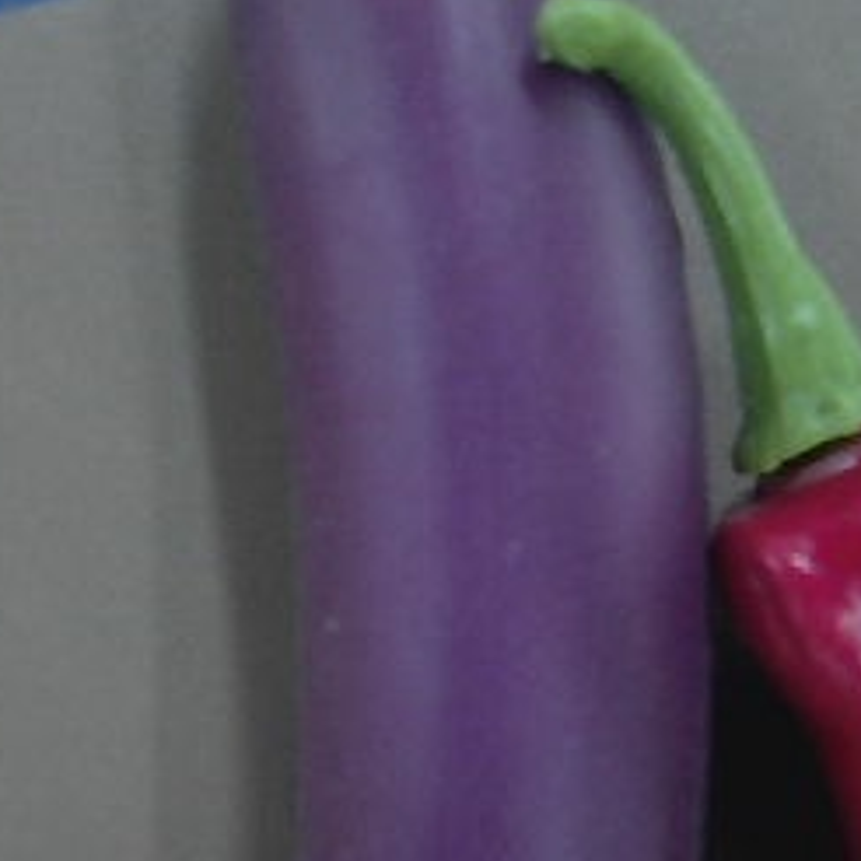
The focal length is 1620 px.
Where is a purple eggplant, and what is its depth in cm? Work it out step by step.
Pixel: (474, 243)
Opposite edges: (303, 666), (706, 661)
Size in pixels = sqrt((706 - 303)^2 + (666 - 661)^2) = 403 px
Real size ≈ 4.0 cm
Distance = focal length * real size / size in pixels = 1620 * 4.0 / 403 = 16.1 cm
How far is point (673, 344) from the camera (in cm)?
16.1
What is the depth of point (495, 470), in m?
0.15
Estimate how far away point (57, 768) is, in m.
0.19
